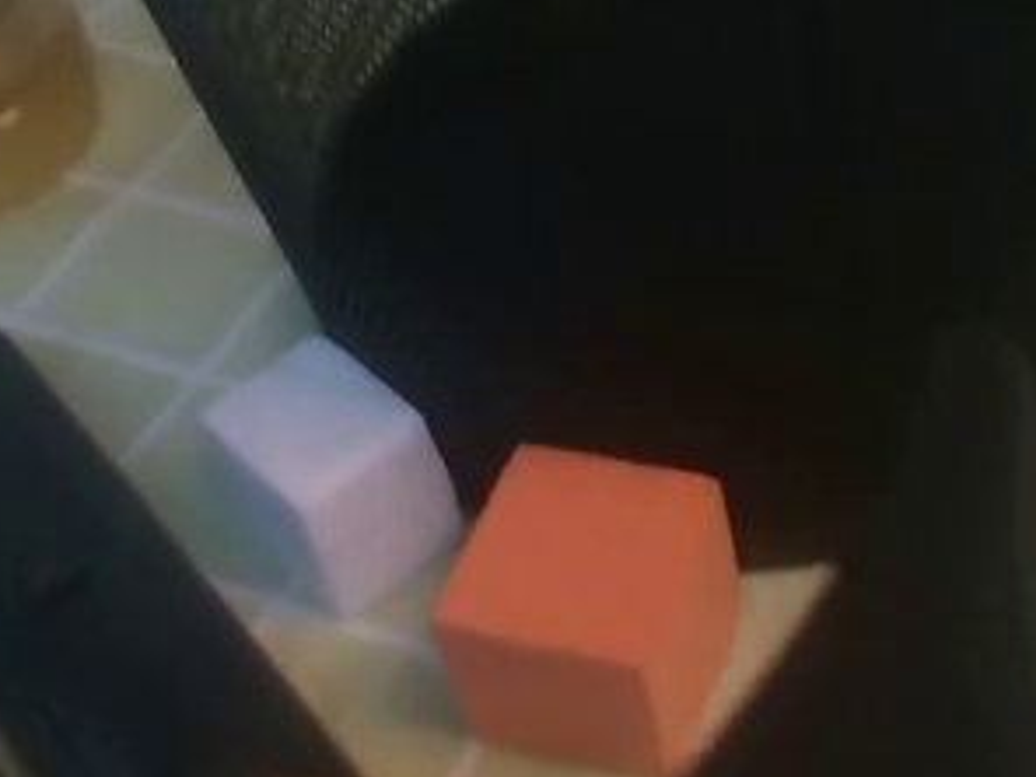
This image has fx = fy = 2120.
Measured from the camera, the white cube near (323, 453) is 14.3in away.
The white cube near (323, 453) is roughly 1.4in across.
